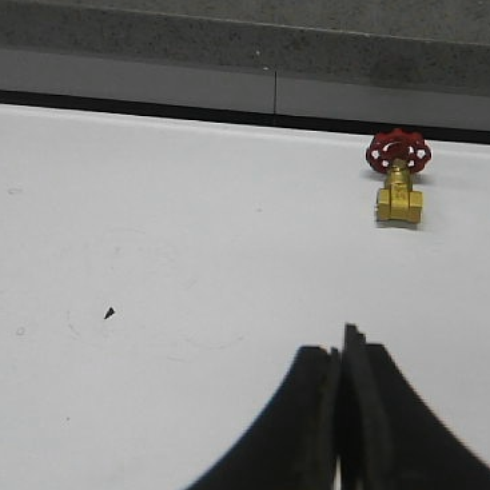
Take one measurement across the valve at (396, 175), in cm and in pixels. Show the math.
True size: about 7.4 cm
Endpoints: (395, 218), (399, 128)
Size in the image = sqrt((399 - 395)^2 + (218 - 128)^2) = 90 px
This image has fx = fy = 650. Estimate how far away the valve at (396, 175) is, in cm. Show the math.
Depth = focal length * true size / size in the image = 650 * 7.4 / 90 = 53.4 cm
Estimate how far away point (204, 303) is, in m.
0.431
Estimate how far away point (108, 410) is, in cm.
36.7
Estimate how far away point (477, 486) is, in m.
0.075
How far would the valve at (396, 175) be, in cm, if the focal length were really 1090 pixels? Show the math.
Depth = focal length * true size / size in the image = 1090 * 7.4 / 90 = 89.6 cm
